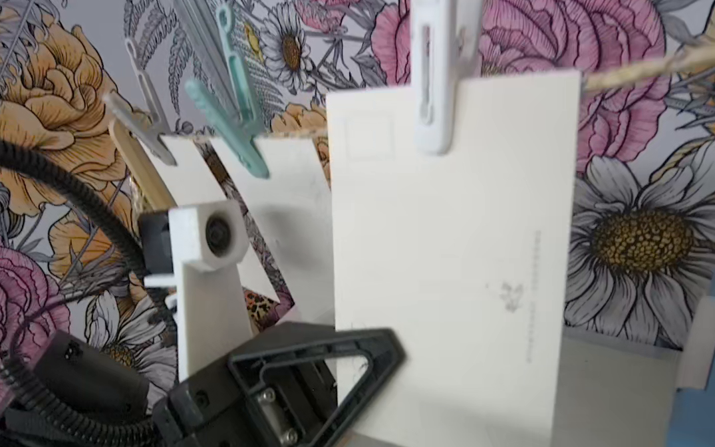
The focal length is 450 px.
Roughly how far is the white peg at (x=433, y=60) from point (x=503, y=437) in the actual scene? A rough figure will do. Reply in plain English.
They're about 13 centimetres apart.
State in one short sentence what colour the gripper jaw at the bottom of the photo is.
The gripper jaw is black.
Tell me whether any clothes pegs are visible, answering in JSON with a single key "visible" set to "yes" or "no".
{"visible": "yes"}
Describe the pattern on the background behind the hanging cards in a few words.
Large colourful flowers and leaves
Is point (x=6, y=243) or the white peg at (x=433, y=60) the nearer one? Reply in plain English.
The white peg at (x=433, y=60), it seems.
